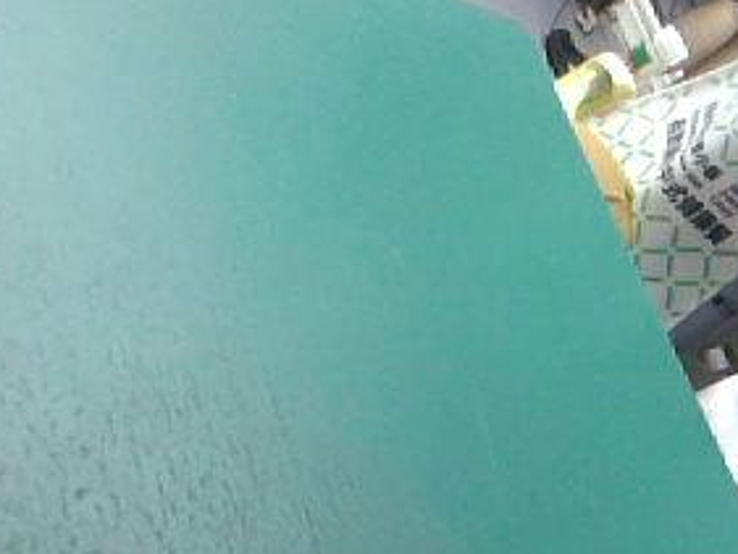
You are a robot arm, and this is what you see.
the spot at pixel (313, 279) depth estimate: 60.5 centimeters
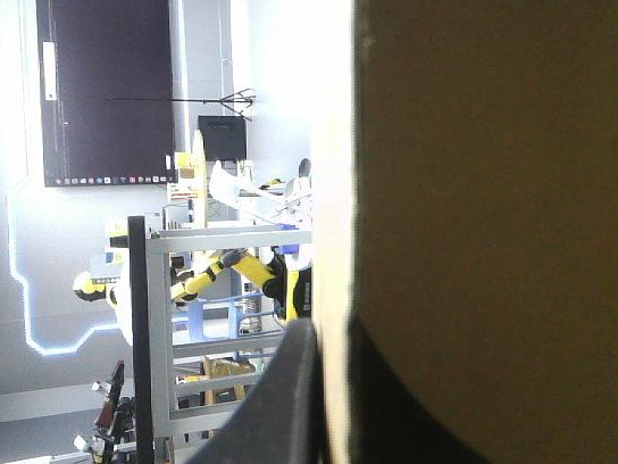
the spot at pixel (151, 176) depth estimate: 471.2 centimeters
